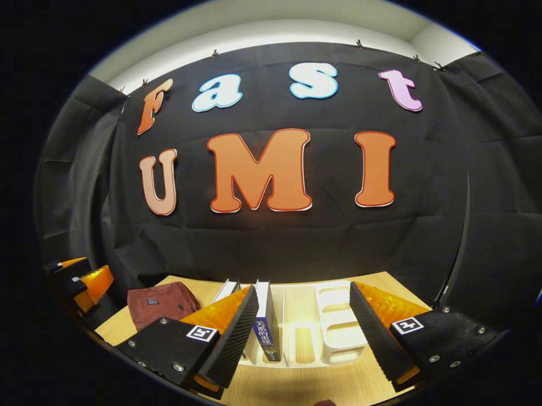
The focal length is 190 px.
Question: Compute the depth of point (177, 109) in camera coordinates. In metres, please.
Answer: Maybe 0.629 metres.

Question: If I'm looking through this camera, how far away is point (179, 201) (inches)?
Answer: Estimated at 26.9 inches.

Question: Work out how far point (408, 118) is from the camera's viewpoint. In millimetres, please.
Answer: 526 millimetres from the camera.

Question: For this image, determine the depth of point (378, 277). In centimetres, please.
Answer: Its depth is about 67.0 centimetres.

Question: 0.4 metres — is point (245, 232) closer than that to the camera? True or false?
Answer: false

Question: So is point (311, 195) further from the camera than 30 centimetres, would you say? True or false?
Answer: true

